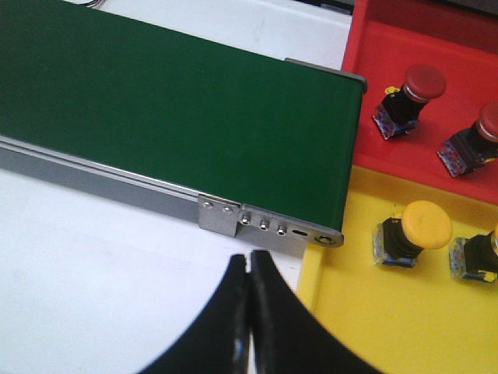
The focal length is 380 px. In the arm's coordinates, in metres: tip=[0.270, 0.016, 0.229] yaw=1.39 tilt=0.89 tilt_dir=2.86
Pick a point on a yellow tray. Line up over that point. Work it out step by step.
Yellow tray: pixel (350, 311)
Going straight down, the gripper lands at: (225, 357)
Gap right in the image ~ 0.105 m
Gap up in the image ~ 0.033 m
Image right, in the arm's axes = (cos(yaw), sin(yaw)) = (cos(1.39), sin(1.39)) = (0.180, 0.984)
Image up, in the arm's axes = (-sin(yaw), cos(yaw)) = (-0.984, 0.180)
Move = gap right * image right + gap up * image up = 0.105 * (0.180, 0.984) + 0.033 * (-0.984, 0.180) = (-0.014, 0.109) m
New position = tip + move = (0.270, 0.016) + (-0.014, 0.109) = (0.256, 0.125) m
Distance to move = sqrt((-0.014)**2 + 0.109**2) = 0.110 m
Lined up to begin with (within 0.02 m)? 0.110 >= 0.02, so no
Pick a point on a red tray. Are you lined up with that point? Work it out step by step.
Red tray: pixel (373, 70)
Going straight down, the gripper lands at: (225, 357)
Gap right in the image ~ 0.169 m
Gap up in the image ~ 0.301 m
Image right, in the arm's axes = (cos(yaw), sin(yaw)) = (cos(1.39), sin(1.39)) = (0.180, 0.984)
Image up, in the arm's axes = (-sin(yaw), cos(yaw)) = (-0.984, 0.180)
Move = gap right * image right + gap up * image up = 0.169 * (0.180, 0.984) + 0.301 * (-0.984, 0.180) = (-0.266, 0.220) m
New position = tip + move = (0.270, 0.016) + (-0.266, 0.220) = (0.004, 0.236) m
Distance to move = sqrt((-0.266)**2 + 0.220**2) = 0.345 m
Lined up (within 0.02 m)? 0.345 >= 0.02, so no
